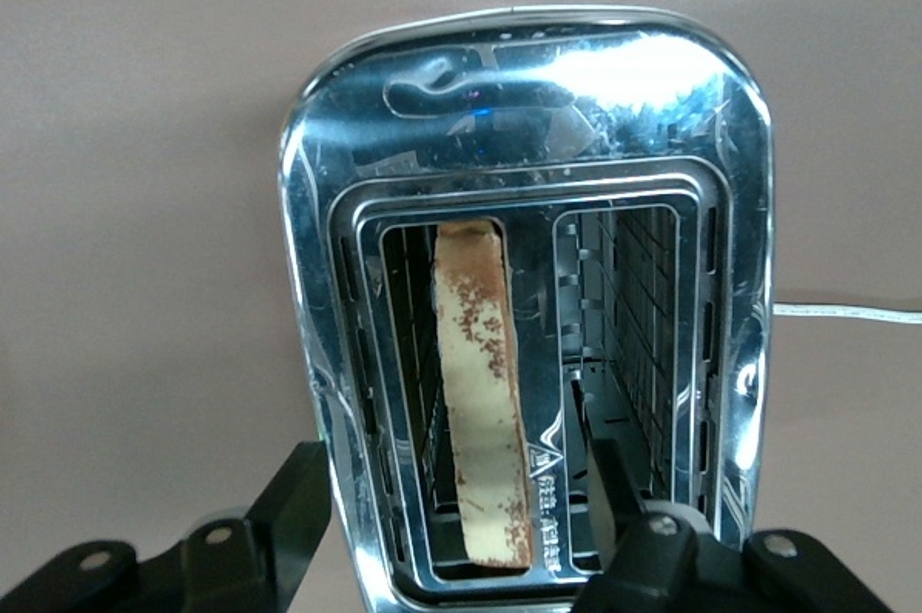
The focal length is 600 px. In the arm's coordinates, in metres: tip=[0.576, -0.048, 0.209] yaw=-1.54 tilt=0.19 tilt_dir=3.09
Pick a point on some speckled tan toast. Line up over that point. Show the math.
Speckled tan toast: pixel (480, 390)
Where the gripper would land: (458, 456)
Gap right in the image ≈ 0.007 m
Gap up in the image ≈ 0.021 m
Image right, in the arm's axes = (cos(yaw), sin(yaw)) = (cos(-1.54), sin(-1.54)) = (0.031, -1.000)
Image up, in the arm's axes = (-sin(yaw), cos(yaw)) = (1.000, 0.031)
Move = gap right × image right + gap up × image up = 0.007 × (0.031, -1.000) + 0.021 × (1.000, 0.031) = (0.021, -0.006) m
New position = tip + move = (0.576, -0.048) + (0.021, -0.006) = (0.597, -0.054) m
Length of the move = √(0.021² + (-0.006)²) = 0.022 m
Lined up before the move (within 0.02 m)? 0.022 ≥ 0.02, so no
